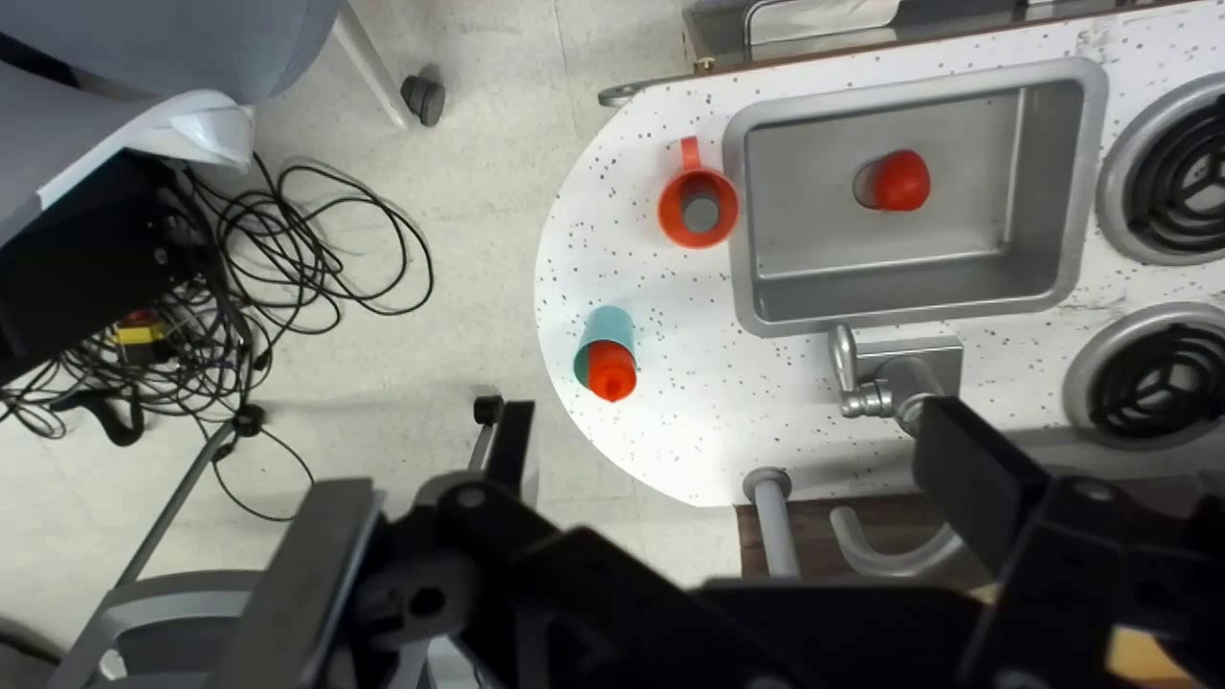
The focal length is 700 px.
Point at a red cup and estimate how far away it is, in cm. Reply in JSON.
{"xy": [700, 202], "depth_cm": 46.4}
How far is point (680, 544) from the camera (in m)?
1.454
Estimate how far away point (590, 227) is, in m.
0.541
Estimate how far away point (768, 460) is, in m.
0.628
